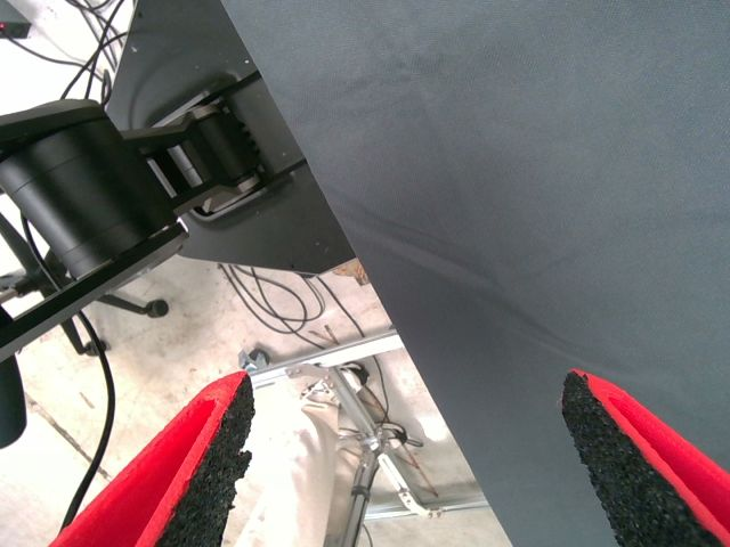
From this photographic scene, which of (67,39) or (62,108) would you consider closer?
(62,108)

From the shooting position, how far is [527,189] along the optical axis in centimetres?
20.6

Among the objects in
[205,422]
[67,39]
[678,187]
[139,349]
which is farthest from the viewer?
[139,349]

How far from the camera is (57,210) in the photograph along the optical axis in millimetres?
411

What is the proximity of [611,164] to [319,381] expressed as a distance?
1.37m

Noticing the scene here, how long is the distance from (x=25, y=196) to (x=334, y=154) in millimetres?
355

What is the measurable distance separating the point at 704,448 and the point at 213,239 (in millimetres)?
901

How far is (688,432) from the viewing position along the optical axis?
0.25m

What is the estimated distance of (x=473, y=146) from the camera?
0.20 m

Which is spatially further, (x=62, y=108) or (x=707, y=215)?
(x=62, y=108)

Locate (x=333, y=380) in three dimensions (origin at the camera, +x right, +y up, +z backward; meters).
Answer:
(-0.110, -0.320, -1.429)

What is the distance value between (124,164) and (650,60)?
457 millimetres

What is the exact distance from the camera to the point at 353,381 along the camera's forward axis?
1462mm

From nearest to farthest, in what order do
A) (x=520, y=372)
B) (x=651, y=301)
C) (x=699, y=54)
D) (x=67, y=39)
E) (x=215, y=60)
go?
1. (x=699, y=54)
2. (x=651, y=301)
3. (x=520, y=372)
4. (x=215, y=60)
5. (x=67, y=39)

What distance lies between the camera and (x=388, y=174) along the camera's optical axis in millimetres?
217

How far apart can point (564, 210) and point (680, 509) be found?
166mm

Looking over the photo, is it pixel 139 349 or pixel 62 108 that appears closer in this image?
pixel 62 108

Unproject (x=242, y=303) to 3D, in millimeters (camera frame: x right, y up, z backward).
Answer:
(-425, -75, -1493)

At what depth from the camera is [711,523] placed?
62mm

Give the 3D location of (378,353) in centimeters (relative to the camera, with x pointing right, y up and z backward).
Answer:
(3.5, -24.2, -147.3)

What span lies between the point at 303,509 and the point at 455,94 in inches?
48.70

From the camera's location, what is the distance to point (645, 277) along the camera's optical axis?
212mm

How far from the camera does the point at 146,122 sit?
34.06 inches
